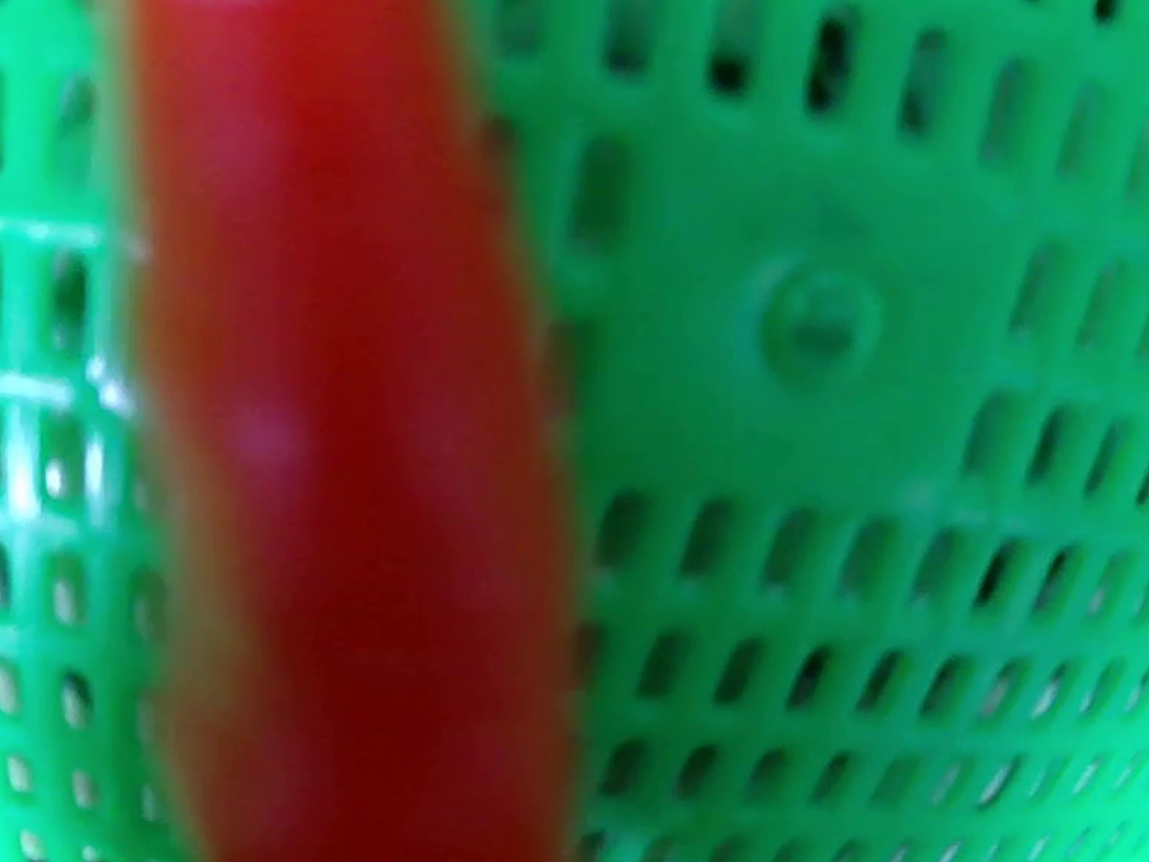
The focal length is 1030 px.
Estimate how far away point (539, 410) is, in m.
0.065
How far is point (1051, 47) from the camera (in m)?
0.057
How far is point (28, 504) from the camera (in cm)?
7.0
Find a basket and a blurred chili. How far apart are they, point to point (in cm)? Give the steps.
Basket: pixel (934, 368), depth ≈ 6.7 cm
Blurred chili: pixel (342, 459), depth ≈ 6.0 cm
Offset in the image plane ≈ 4.1 cm
Depth offset = 6.7 - 6.0 = 0.7 cm
Total distance = √(offset in the image plane² + depth offset²) = √(4.1² + 0.7²) = 4.2 cm
